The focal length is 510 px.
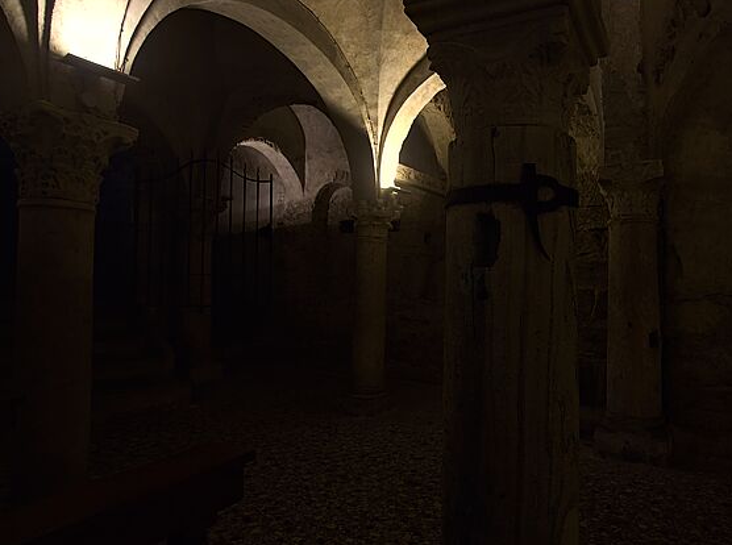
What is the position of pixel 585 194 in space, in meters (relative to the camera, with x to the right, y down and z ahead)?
(3.26, -1.15, 7.29)

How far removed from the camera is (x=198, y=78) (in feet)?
30.5

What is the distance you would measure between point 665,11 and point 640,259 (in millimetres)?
2313

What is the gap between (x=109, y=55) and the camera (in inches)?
168

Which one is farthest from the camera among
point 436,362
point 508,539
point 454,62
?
point 436,362

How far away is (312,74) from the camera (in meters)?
6.83

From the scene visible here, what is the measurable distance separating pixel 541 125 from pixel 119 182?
1218 centimetres

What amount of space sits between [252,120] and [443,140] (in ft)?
11.8

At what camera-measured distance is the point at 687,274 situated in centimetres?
441

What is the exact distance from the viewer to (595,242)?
684 cm

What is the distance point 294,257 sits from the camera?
11252 millimetres

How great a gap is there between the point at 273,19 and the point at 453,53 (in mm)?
4902

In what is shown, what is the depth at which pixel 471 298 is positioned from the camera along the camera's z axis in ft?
5.62

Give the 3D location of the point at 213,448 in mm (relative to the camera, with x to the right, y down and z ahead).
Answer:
(-647, 773, 2271)

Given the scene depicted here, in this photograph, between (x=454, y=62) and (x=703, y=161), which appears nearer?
(x=454, y=62)

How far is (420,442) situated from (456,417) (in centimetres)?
368

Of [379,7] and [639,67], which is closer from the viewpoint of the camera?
[639,67]

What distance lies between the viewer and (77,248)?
3957 millimetres

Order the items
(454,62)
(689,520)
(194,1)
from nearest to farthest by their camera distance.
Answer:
1. (454,62)
2. (689,520)
3. (194,1)

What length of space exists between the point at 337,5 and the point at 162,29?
3812 millimetres

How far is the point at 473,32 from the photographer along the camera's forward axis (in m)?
1.86

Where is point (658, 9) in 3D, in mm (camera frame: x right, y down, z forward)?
(2737, -2429, 4640)

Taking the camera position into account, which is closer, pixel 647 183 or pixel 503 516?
pixel 503 516
